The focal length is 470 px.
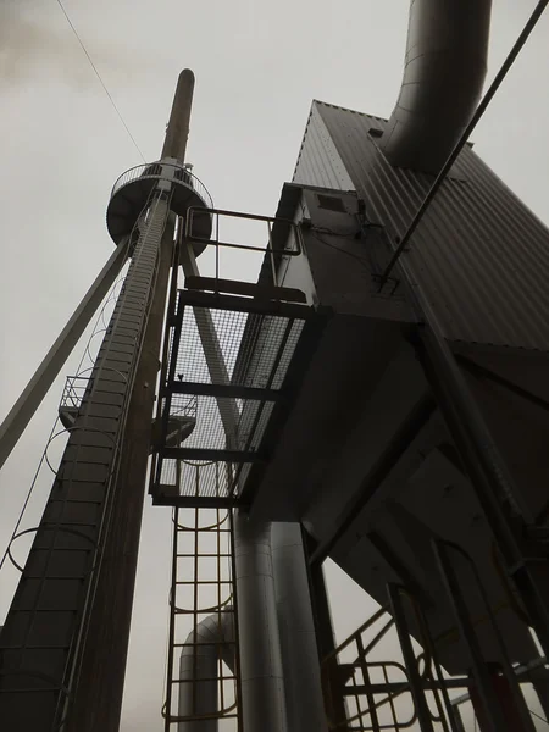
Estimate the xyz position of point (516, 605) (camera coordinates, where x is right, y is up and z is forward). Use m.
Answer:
(2.12, -2.10, 4.09)

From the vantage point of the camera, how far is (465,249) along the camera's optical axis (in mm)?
6707

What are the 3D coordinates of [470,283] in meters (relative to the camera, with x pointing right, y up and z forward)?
(2.56, 1.08, 6.09)

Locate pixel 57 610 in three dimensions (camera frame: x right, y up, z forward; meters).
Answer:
(-1.84, -2.08, 3.96)

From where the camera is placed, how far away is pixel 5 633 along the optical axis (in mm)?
3771

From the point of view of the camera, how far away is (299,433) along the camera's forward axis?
6.18 meters

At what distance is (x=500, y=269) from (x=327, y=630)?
6.02m

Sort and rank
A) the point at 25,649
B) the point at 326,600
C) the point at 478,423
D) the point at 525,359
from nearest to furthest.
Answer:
the point at 25,649 → the point at 478,423 → the point at 525,359 → the point at 326,600

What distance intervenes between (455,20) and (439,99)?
1.01 meters

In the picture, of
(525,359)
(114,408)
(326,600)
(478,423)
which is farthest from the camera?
(326,600)

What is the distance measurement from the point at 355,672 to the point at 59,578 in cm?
472

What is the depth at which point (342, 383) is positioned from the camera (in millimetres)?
5594

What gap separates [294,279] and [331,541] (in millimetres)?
3969

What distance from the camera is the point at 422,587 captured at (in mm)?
6816

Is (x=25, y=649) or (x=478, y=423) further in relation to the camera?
(x=478, y=423)

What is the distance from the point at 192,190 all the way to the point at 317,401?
41.5 feet

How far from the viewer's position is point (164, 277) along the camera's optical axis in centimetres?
1158

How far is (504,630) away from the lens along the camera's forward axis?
262 inches

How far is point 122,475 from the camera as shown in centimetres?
626

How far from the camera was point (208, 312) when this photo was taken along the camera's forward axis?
5.65 m

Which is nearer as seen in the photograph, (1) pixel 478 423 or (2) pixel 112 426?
(1) pixel 478 423

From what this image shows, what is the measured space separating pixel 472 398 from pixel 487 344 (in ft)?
3.63

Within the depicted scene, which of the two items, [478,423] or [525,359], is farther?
[525,359]
